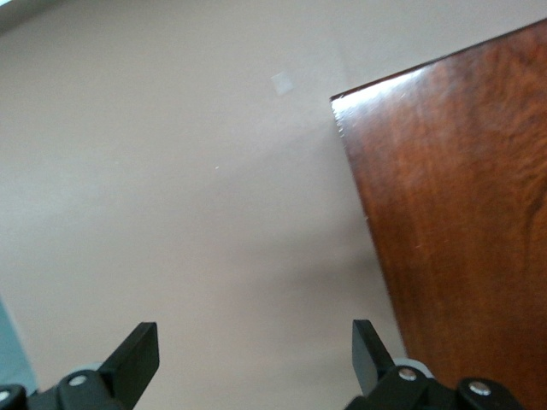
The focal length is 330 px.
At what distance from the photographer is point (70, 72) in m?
0.557

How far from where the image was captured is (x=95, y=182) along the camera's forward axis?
1.920 feet

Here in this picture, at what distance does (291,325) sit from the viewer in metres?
0.562

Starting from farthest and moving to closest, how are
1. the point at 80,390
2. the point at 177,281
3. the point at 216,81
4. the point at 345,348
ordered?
the point at 177,281 > the point at 345,348 > the point at 216,81 > the point at 80,390

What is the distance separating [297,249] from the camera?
21.13 inches

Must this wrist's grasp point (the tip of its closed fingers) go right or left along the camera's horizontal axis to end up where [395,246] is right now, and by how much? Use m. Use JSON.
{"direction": "right", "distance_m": 0.118}

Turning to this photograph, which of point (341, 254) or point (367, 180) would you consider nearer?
point (367, 180)

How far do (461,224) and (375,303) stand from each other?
0.911 feet

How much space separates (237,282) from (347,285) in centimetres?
18.4

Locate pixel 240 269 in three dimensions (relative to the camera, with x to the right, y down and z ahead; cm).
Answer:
(-6.0, 10.3, 56.1)

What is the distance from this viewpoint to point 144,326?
0.144 meters

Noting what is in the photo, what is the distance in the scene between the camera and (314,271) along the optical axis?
537mm

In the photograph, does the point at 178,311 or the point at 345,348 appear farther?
the point at 178,311

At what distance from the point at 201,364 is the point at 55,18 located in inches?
25.49

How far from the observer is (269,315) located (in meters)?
0.565

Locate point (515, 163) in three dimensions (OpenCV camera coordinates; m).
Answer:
(0.198, -0.037, 0.271)

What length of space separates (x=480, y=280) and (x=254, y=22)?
0.448m

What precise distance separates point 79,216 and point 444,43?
2.151 feet

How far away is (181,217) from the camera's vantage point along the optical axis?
1.854 feet

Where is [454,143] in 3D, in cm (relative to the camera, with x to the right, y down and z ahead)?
(15.0, -5.5, 27.7)

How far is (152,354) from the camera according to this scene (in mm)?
146

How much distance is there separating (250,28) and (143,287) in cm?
47.5

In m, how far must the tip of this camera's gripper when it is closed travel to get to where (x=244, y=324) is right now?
0.438

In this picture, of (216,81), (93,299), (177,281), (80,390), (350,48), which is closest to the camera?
(80,390)

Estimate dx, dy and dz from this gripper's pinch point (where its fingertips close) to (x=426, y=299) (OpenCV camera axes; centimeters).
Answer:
(14.8, 2.1, 13.9)

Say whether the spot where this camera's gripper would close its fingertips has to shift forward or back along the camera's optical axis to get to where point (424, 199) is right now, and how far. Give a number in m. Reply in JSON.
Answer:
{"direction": "forward", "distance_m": 0.124}
